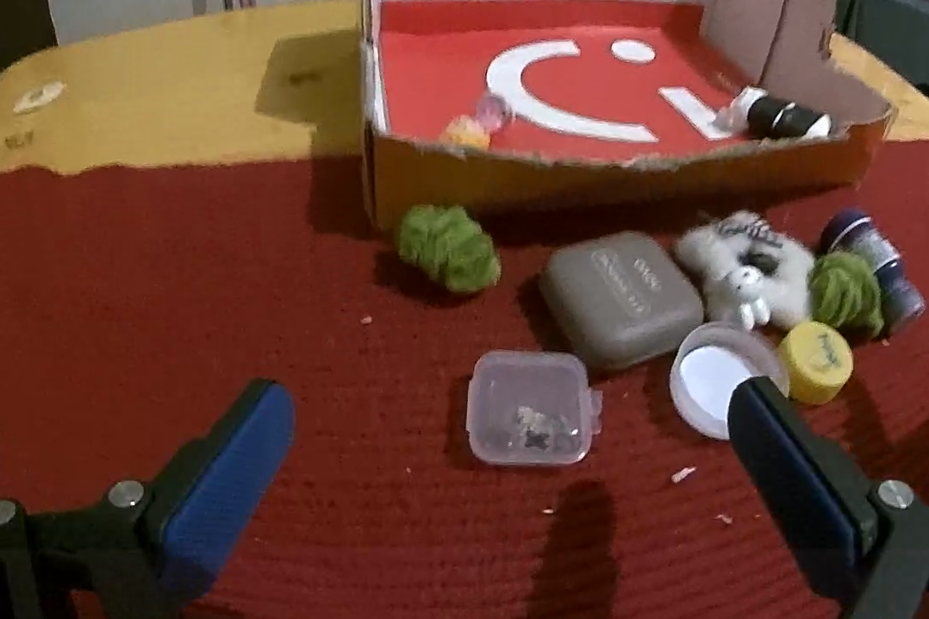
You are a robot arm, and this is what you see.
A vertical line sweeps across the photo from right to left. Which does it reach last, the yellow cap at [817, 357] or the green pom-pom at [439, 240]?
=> The green pom-pom.
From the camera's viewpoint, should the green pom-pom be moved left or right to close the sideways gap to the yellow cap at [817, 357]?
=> Right.
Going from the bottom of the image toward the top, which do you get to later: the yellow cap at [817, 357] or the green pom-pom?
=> The green pom-pom.
